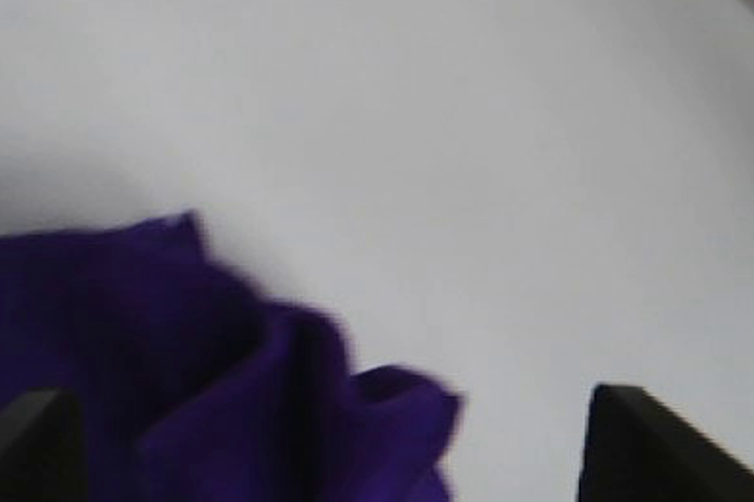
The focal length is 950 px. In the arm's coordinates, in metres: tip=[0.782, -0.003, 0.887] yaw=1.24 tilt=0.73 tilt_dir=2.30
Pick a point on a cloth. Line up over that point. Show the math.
Cloth: at (260, 477)
Going straight down, the gripper lands at: (81, 454)
Gap right in the picture ≈ 0.051 m
Gap up in the picture ≈ -0.007 m
Picture right, in the arm's axes = (cos(yaw), sin(yaw)) = (cos(1.24), sin(1.24)) = (0.325, 0.946)
Picture up, in the arm's axes = (-sin(yaw), cos(yaw)) = (-0.946, 0.325)
Move = gap right × picture right + gap up × picture up = 0.051 × (0.325, 0.946) + (-0.007) × (-0.946, 0.325) = (0.023, 0.046) m
Goal = tip + move = (0.782, -0.003) + (0.023, 0.046) = (0.805, 0.043) m
Distance to move = √(0.023² + 0.046²) = 0.051 m
Lined up before moving (within 0.02 m)? 0.051 ≥ 0.02, so no
